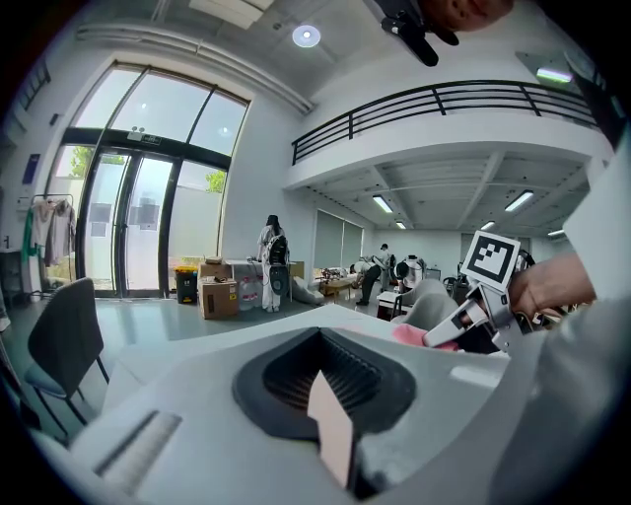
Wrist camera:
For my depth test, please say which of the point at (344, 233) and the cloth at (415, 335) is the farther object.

point at (344, 233)

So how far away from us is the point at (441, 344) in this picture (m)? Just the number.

0.16

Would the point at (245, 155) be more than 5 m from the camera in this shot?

no

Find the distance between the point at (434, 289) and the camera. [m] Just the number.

1.12

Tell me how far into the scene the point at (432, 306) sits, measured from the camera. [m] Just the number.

0.74

